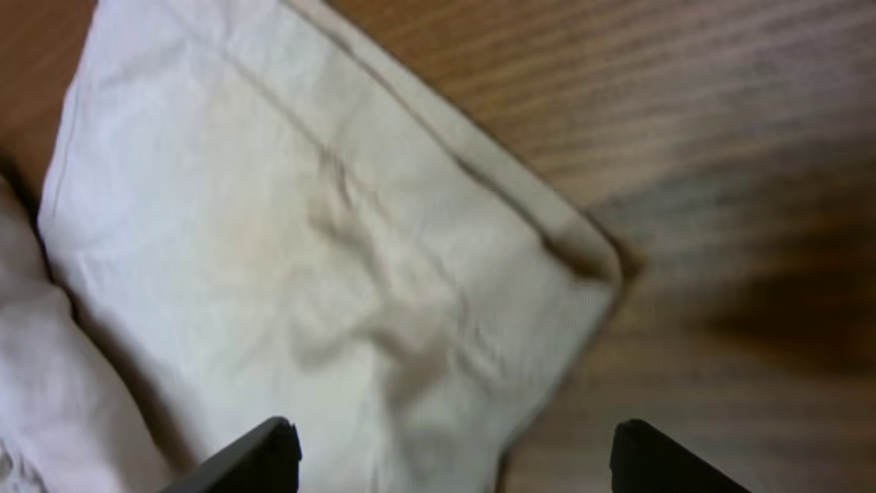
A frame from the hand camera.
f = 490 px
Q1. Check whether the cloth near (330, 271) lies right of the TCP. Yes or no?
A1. No.

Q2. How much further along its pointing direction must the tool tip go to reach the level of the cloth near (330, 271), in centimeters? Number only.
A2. 9.0

